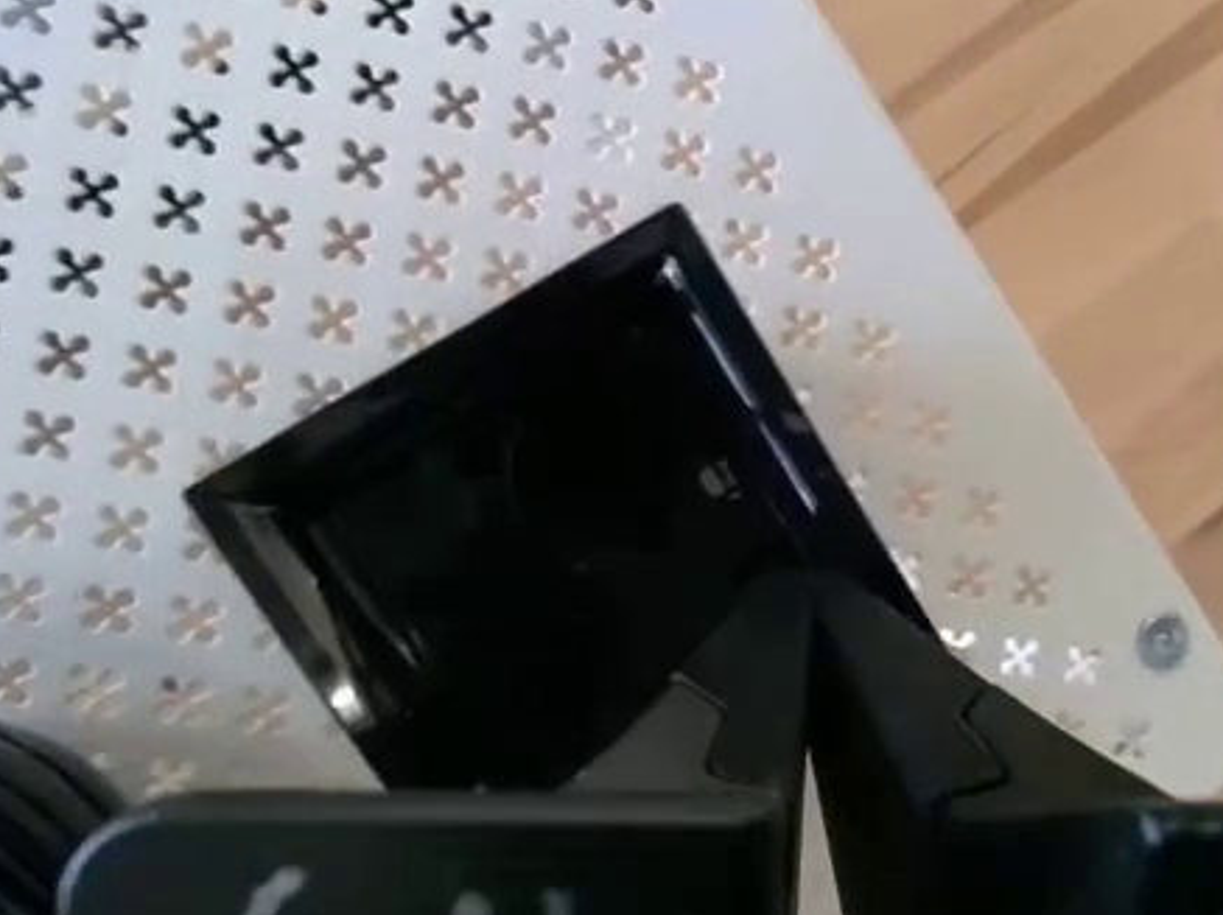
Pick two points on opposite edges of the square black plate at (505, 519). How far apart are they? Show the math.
Physical size: about 8.0 cm
Opposite edges: (317, 688), (800, 405)
Size in pixels = sqrt((800 - 317)^2 + (688 - 405)^2) = 560 px
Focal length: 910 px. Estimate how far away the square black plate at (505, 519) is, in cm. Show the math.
Distance from the camera = focal length * physical size / size in pixels = 910 * 8.0 / 560 = 13.0 cm
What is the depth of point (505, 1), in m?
0.130
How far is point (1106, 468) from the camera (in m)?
0.149
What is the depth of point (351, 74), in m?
0.127
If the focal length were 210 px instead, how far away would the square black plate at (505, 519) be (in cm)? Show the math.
Distance from the camera = focal length * physical size / size in pixels = 210 * 8.0 / 560 = 3.0 cm
